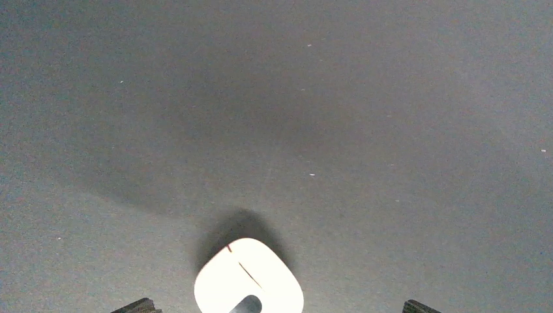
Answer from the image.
- depth of the surface at (325, 105)
- 0.171 m
- When you look at this photo, can you tell me which of the two, the surface at (535, 188) or the surface at (370, 185), is positioned farther away from the camera that took it?
- the surface at (535, 188)
- Between the surface at (537, 238) and the surface at (98, 279), which is further from where the shot was taken?
- the surface at (537, 238)
- The surface at (77, 270) is how far from the surface at (537, 238)?
- 0.299 m
- Checking: how far is the surface at (77, 270) from my camera right now?
- 0.138 m
- Estimate the distance between the camera and the surface at (218, 231).
- 0.154 m
- Quick check: how far is the surface at (325, 105) from the surface at (218, 231)?
- 0.096 m
